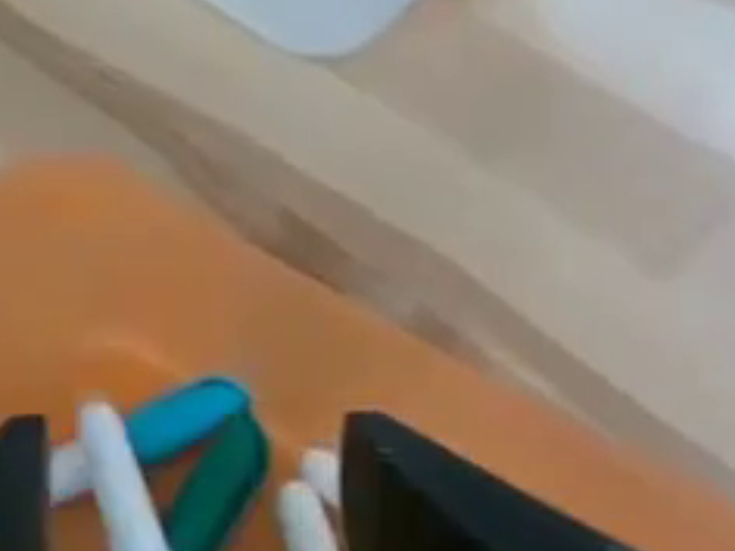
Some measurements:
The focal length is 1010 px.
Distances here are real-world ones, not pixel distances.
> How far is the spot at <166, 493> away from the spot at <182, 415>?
0.8 inches
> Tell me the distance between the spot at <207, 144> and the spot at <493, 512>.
8.8 inches
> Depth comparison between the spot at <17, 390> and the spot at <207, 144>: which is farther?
the spot at <207, 144>
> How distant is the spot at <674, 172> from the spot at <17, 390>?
7.2 inches
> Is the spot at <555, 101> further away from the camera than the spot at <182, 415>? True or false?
true
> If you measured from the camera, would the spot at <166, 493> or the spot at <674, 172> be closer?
the spot at <166, 493>
